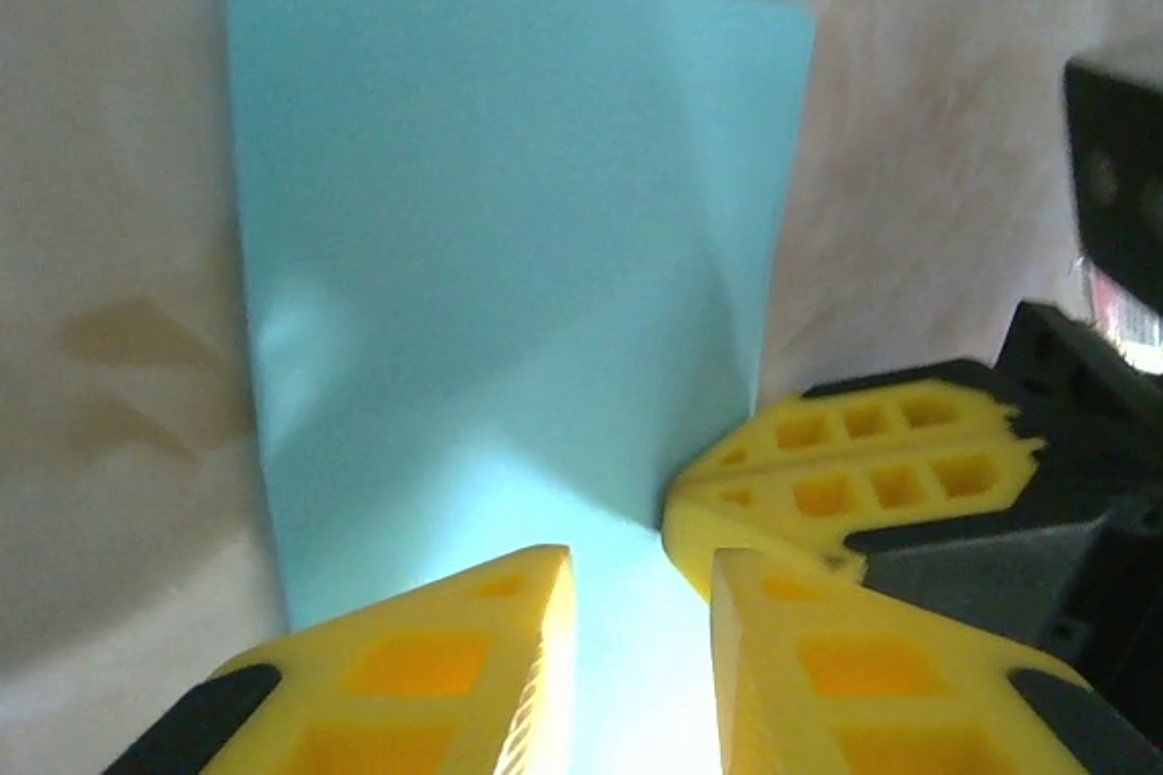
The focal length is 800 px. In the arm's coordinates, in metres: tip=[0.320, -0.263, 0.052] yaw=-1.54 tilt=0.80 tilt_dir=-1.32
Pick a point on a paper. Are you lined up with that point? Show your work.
Paper: at (512, 171)
Where the gripper would land, going straight down: (466, 472)
Offset right in the image ~ 0.010 m
Offset up in the image ~ 0.044 m
Image right, in the arm's axes = (cos(yaw), sin(yaw)) = (cos(-1.54), sin(-1.54)) = (0.031, -1.000)
Image up, in the arm's axes = (-sin(yaw), cos(yaw)) = (1.000, 0.031)
Move = offset right * image right + offset up * image up = 0.010 * (0.031, -1.000) + 0.044 * (1.000, 0.031) = (0.044, -0.009) m
New position = tip + move = (0.320, -0.263) + (0.044, -0.009) = (0.364, -0.272) m
Distance to move = sqrt(0.044**2 + (-0.009)**2) = 0.045 m
Lined up (within 0.02 m)? 0.045 >= 0.02, so no
